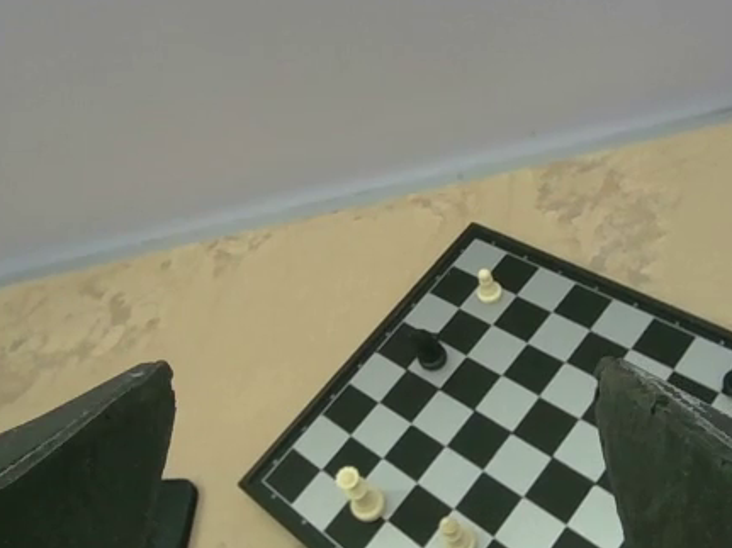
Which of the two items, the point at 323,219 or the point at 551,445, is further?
the point at 323,219

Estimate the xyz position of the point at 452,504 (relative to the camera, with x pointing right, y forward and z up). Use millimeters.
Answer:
(63, 526, -166)

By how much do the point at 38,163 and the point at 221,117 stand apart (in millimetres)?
211

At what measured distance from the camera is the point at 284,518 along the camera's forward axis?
562 millimetres

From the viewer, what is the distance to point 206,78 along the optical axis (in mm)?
706

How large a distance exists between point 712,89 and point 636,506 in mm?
701

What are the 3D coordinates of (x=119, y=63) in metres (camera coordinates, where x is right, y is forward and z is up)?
(-0.228, 0.693, 0.195)

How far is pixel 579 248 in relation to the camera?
2.170 ft

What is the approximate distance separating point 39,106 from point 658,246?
0.598 metres

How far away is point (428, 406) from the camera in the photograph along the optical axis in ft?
1.909

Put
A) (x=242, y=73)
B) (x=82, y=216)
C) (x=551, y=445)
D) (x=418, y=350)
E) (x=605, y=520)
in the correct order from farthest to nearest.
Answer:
(x=82, y=216) > (x=242, y=73) > (x=418, y=350) > (x=551, y=445) > (x=605, y=520)

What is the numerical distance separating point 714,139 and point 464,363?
33.7 centimetres

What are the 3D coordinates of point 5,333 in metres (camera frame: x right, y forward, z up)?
(-0.402, 0.830, -0.067)

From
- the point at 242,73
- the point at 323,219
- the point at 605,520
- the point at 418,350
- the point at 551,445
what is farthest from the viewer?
the point at 323,219

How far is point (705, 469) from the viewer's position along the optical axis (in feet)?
0.311

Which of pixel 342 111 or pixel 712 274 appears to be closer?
pixel 712 274

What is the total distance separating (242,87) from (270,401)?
0.299 metres

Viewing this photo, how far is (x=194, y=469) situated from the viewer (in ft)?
2.097

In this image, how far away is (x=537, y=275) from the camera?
2.070 feet

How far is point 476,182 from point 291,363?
264mm

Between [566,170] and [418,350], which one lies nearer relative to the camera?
[418,350]

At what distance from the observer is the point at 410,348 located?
0.623 metres

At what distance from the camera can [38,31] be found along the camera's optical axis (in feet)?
2.185
